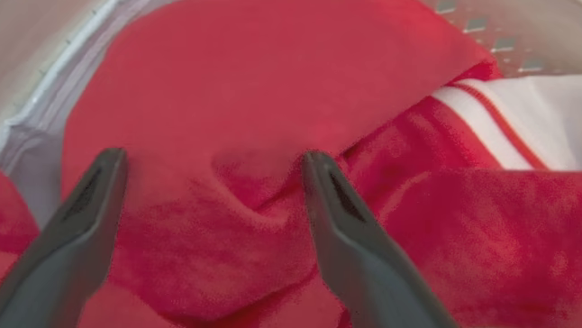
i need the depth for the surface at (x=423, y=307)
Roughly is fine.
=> 3 in from the camera.
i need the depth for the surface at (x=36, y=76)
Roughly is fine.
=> 6 in from the camera.
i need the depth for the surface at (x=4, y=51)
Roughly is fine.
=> 5 in from the camera.
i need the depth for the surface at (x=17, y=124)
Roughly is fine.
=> 5 in from the camera.
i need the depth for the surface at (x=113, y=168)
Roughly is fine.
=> 4 in from the camera.
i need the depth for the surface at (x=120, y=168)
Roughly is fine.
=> 4 in from the camera.
